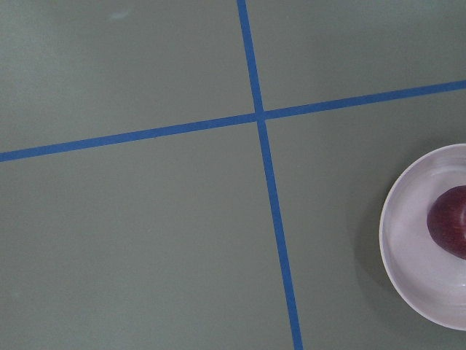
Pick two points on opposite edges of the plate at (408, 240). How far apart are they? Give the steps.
Physical size ~ 16.8 cm
Opposite edges: (422, 157), (422, 315)
Apparent size = 315 - 157 = 158 px
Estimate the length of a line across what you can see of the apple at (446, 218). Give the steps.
Physical size ~ 6.0 cm
Opposite edges: (446, 192), (446, 250)
Apparent size = 250 - 192 = 58 px
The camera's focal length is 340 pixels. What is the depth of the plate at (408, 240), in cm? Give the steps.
Depth = focal length * physical size / apparent size = 340 * 16.8 / 158 = 36.2 cm
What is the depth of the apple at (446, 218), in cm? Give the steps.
Depth = focal length * physical size / apparent size = 340 * 6.0 / 58 = 35.2 cm
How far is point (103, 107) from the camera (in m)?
0.39
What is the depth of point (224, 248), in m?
0.38
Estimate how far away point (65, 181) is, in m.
0.39
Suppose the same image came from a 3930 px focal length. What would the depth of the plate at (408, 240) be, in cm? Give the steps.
Depth = focal length * physical size / apparent size = 3930 * 16.8 / 158 = 417.9 cm
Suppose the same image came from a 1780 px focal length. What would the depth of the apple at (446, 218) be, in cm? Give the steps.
Depth = focal length * physical size / apparent size = 1780 * 6.0 / 58 = 184.1 cm
